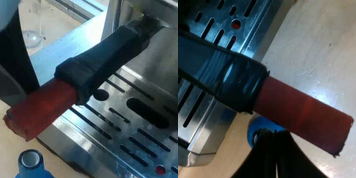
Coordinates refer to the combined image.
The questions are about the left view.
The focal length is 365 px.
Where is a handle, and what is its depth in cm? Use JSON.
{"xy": [103, 58], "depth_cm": 25.7}
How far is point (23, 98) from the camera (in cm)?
24.2
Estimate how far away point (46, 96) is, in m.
0.227
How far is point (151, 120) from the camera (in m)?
0.414
